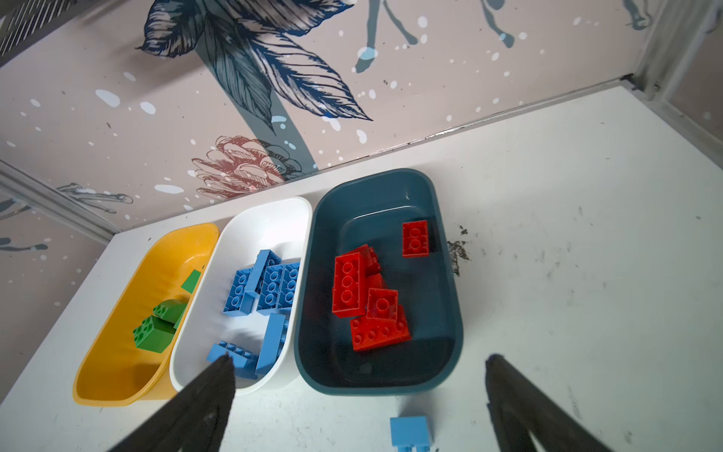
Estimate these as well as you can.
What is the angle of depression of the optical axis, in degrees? About 49°.
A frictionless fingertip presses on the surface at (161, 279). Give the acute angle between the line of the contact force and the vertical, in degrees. About 84°.
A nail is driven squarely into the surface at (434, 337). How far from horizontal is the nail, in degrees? About 86°.
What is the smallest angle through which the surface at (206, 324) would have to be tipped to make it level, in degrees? About 83°.
